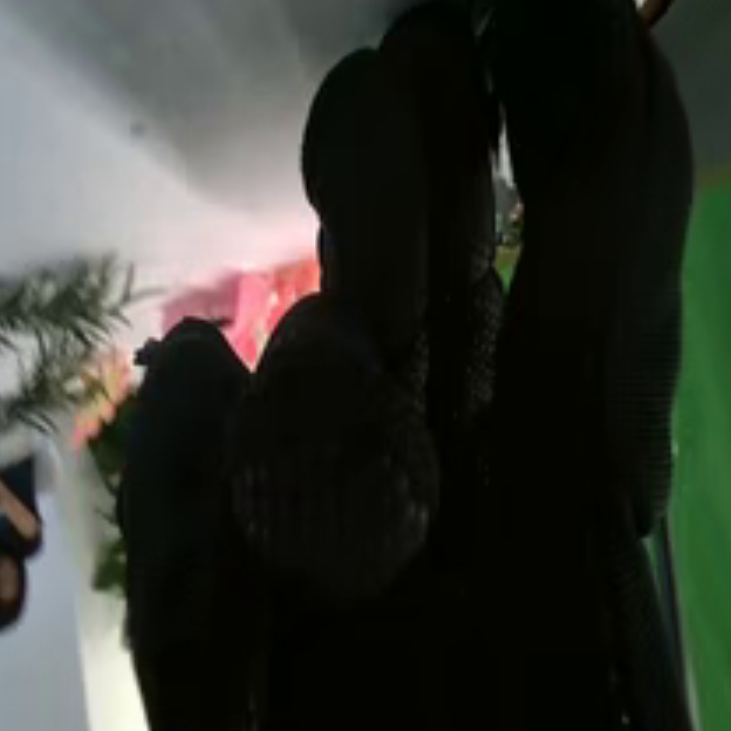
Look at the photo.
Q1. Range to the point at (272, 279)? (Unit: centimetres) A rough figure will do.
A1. Approx. 20 cm.

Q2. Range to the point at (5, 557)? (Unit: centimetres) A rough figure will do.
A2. Approx. 226 cm.

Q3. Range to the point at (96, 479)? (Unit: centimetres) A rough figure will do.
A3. Approx. 286 cm.

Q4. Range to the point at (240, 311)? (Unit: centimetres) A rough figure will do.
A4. Approx. 20 cm.

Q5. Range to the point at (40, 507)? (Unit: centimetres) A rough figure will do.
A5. Approx. 257 cm.

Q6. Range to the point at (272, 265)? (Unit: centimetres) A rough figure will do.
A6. Approx. 20 cm.

